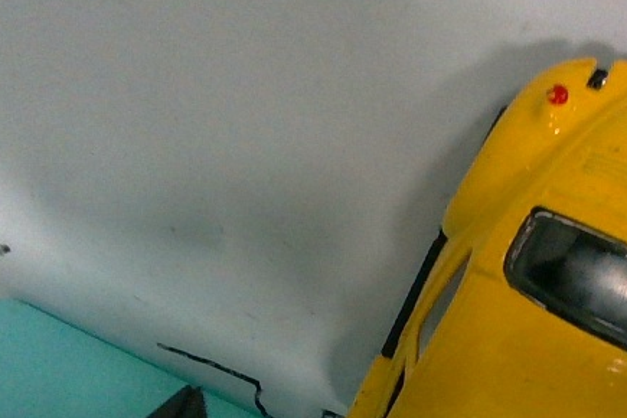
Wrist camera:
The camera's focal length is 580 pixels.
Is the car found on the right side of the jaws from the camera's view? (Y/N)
Y
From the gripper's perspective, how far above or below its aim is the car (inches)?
up 1.1 inches
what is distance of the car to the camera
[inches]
2.9 inches
